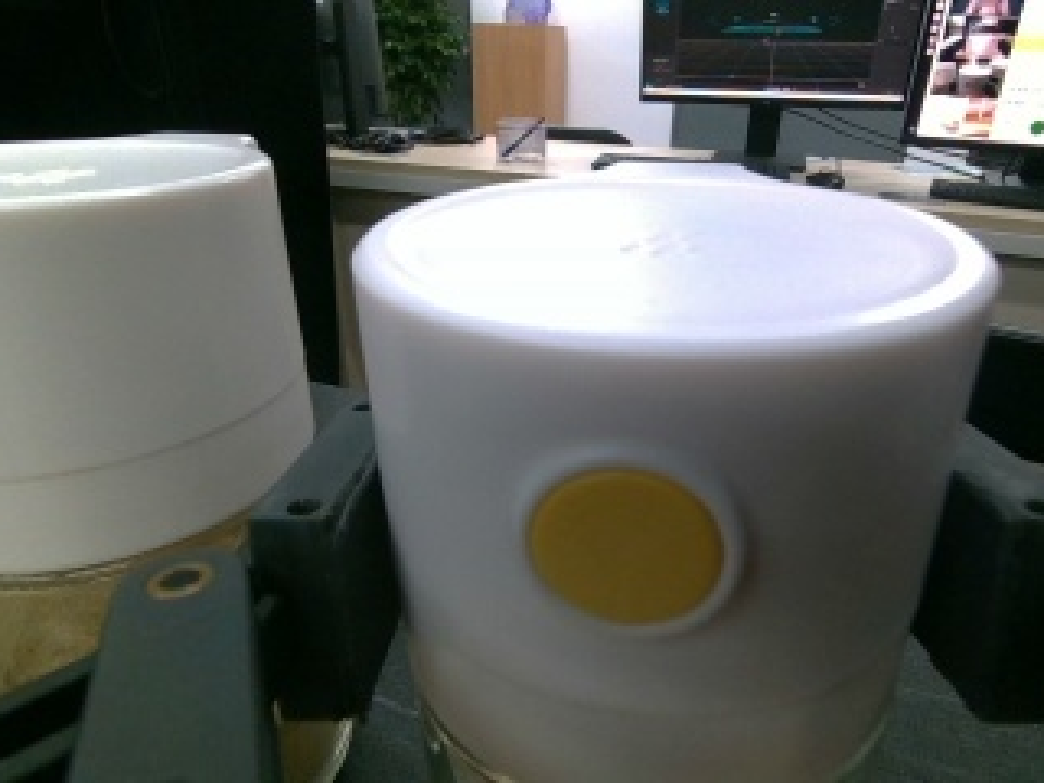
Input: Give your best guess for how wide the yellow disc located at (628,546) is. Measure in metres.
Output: 0.016 m
